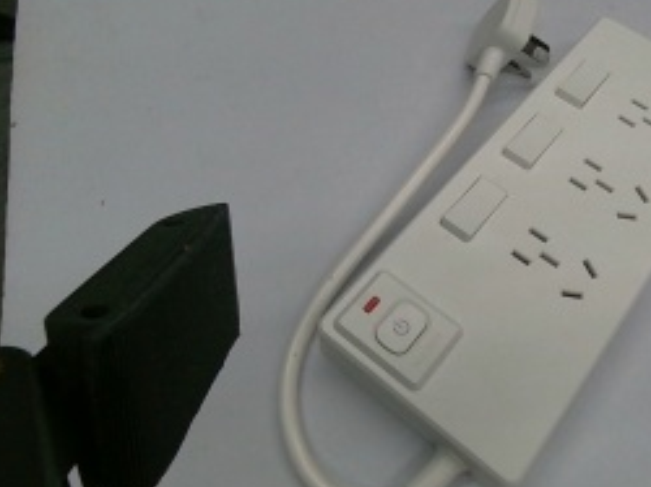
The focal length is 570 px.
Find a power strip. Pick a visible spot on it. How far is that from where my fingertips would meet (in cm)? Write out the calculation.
Where the fingertips would meet: pixel (462, 264), depth: about 11.2 cm
Power strip: pixel (563, 243), depth: about 22.0 cm
Ahead = object depth - fingertip depth = 22.0 - 11.2 = 10.8 cm
Right of the fingertips: about 5.0 cm
Down from the fingertips: about -0.2 cm
Straight-line distance = sqrt(ahead^2 + right^2 + down^2) = sqrt(10.8^2 + 5.0^2 + (-0.2)^2) = 11.9 cm
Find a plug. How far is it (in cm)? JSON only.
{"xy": [511, 29], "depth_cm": 26.4}
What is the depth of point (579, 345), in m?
0.201
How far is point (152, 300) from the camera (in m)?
0.075
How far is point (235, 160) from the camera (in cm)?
26.0
